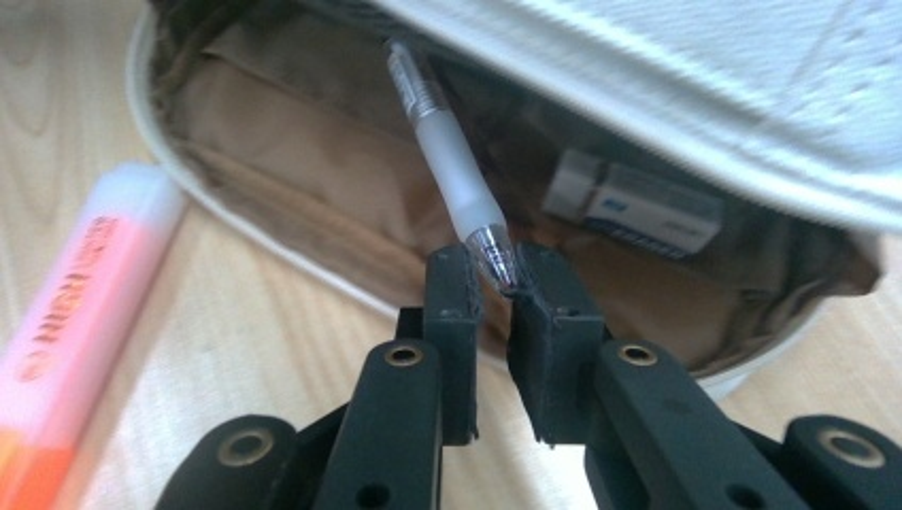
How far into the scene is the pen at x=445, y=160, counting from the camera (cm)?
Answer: I'd estimate 11.1 cm.
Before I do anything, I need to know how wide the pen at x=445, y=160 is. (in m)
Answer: Probably around 0.010 m.
